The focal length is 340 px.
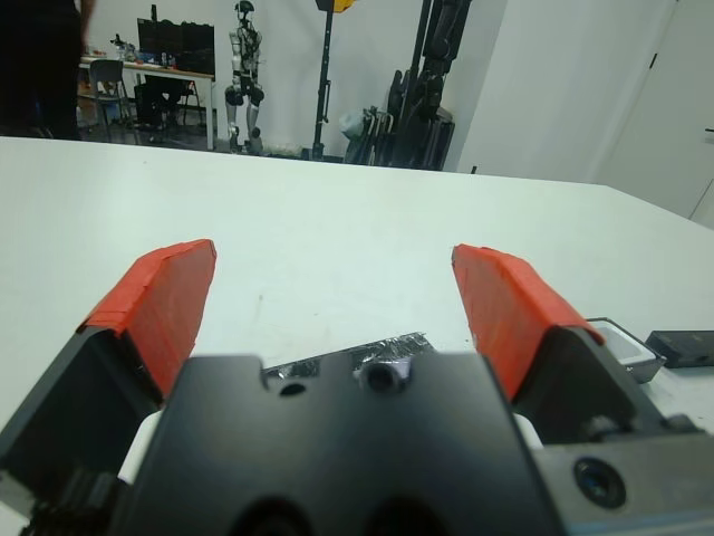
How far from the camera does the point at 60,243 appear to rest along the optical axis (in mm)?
270

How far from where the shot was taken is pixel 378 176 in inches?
23.91

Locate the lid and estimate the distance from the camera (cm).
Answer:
[369,351], 20.1 cm

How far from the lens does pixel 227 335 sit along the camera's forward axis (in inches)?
8.48

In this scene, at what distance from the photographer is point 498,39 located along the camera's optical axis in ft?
7.221

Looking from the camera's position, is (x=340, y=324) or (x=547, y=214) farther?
(x=547, y=214)

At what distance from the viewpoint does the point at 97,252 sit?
269 mm

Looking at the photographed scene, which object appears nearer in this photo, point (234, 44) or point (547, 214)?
point (547, 214)

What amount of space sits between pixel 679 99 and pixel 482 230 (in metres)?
3.054

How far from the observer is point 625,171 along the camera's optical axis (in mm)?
2607

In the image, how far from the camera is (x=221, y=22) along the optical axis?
243.6 centimetres

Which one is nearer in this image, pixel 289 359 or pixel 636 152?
pixel 289 359

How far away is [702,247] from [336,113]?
273.7cm

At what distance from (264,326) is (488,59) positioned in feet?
9.126

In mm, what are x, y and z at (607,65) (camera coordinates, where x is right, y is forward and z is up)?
(1952, 2351, 1549)

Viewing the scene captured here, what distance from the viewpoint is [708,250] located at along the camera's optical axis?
22.41 inches

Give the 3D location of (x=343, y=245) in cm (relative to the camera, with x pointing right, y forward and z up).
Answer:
(0.8, 35.3, 3.8)

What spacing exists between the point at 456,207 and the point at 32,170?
565 mm
